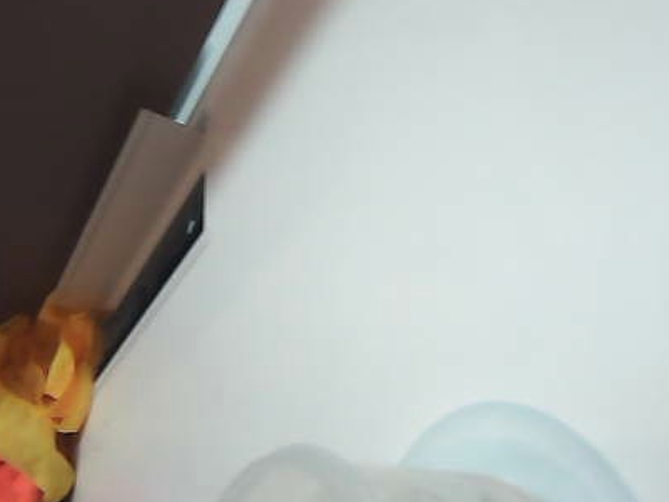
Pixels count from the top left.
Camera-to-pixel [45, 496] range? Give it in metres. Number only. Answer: 0.824
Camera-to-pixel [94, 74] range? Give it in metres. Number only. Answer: 0.612
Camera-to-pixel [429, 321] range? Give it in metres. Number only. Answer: 0.299
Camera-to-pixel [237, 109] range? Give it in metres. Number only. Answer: 0.563
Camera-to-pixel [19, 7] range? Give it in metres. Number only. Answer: 0.549
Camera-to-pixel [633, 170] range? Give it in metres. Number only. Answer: 0.221
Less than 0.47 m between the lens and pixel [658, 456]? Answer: Yes
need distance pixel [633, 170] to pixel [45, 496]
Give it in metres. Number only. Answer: 0.777
